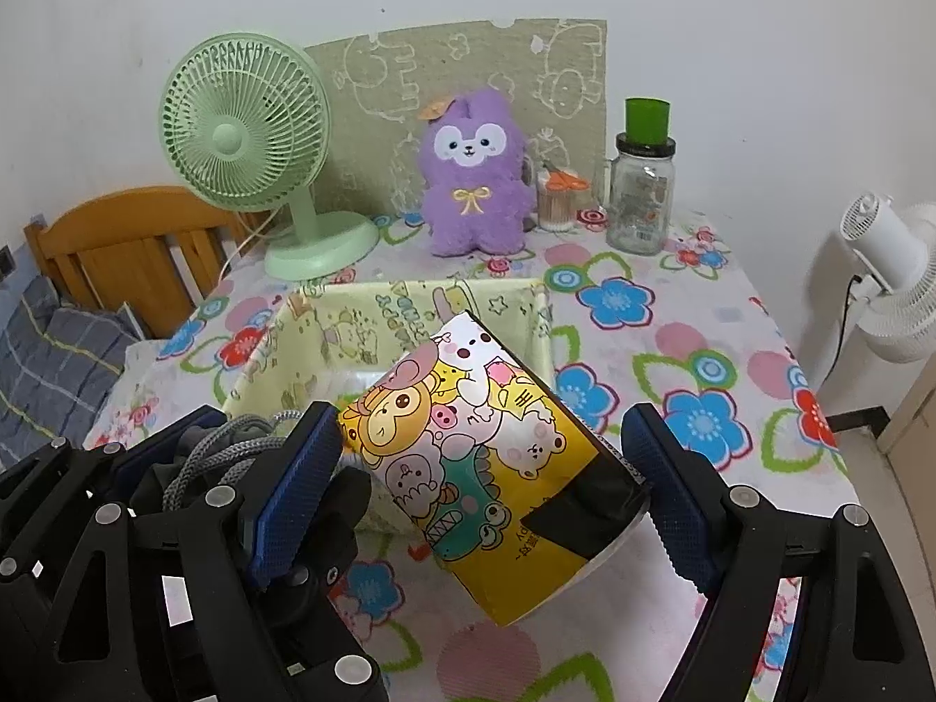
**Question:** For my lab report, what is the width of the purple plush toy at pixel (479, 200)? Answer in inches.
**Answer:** 4.9 inches.

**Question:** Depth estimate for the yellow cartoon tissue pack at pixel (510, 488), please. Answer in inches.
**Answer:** 3.5 inches.

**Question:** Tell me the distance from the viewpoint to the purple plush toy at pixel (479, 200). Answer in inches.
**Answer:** 20.0 inches.

